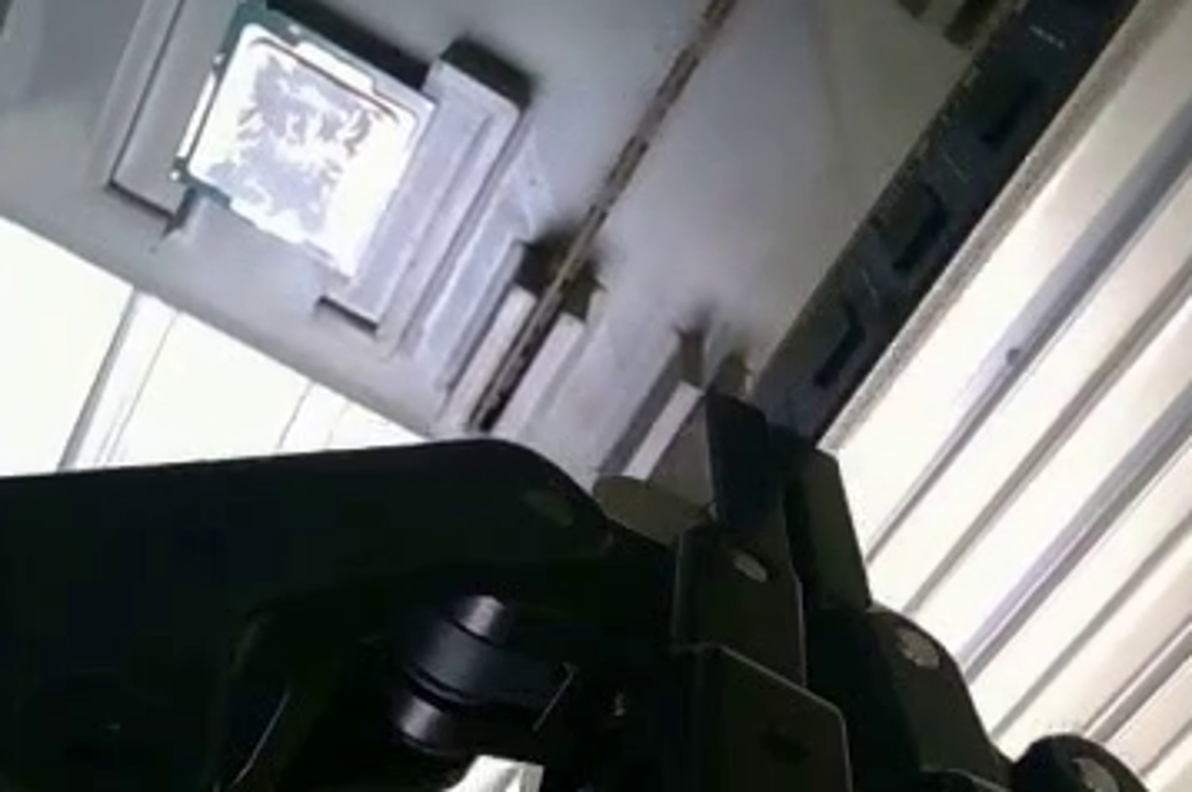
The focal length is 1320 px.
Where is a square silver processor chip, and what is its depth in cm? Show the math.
Location: (301, 138)
Endpoints: (208, 89), (394, 186)
Size in pixels = √((394 − 208)² + (186 − 89)²) = 210 px
Real size ≈ 3.6 cm
Distance = focal length × real size ÷ size in pixels = 1320 × 3.6 ÷ 210 = 22.6 cm
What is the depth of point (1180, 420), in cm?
28.5
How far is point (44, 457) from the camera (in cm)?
28.7
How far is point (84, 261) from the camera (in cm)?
26.0
